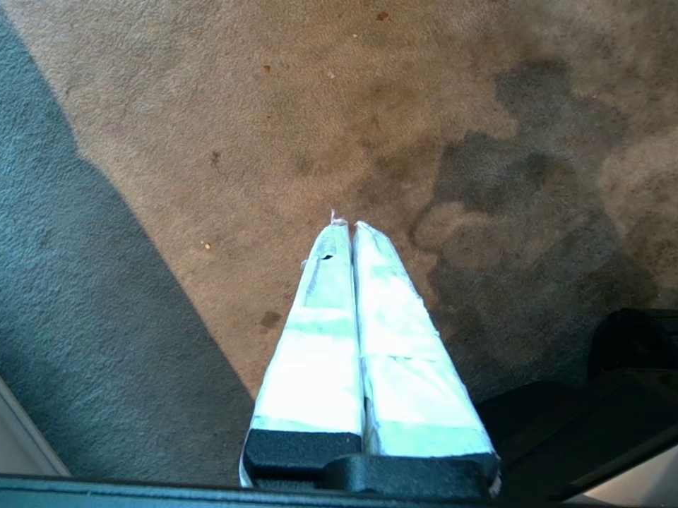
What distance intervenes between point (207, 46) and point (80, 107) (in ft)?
0.48

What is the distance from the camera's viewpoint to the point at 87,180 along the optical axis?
0.47 metres

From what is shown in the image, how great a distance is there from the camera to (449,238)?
0.51 meters

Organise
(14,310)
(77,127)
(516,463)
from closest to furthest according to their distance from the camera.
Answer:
(516,463), (77,127), (14,310)

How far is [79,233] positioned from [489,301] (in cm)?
46.0

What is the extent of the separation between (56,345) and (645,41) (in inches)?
27.65

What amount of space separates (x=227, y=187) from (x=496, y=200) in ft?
0.94

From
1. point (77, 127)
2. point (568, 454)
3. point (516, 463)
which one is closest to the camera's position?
point (568, 454)

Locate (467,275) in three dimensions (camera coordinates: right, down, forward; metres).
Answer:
(0.139, 0.025, 0.515)

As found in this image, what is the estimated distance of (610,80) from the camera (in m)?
0.47

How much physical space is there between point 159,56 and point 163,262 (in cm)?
21.3

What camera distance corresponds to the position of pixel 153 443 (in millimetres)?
545

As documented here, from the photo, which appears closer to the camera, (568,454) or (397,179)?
(568,454)

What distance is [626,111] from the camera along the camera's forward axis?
482 millimetres

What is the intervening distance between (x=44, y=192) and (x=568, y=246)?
1.865 feet

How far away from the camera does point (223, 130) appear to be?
47.0cm

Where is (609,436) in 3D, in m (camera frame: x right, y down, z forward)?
(0.178, 0.121, 0.313)

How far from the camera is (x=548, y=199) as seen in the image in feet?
1.64

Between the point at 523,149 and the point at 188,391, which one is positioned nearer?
the point at 523,149

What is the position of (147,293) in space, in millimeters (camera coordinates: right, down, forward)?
(-217, 45, 504)

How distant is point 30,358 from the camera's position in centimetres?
51.6

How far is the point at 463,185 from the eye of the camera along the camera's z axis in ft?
1.62

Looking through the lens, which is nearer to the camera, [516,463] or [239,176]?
[516,463]
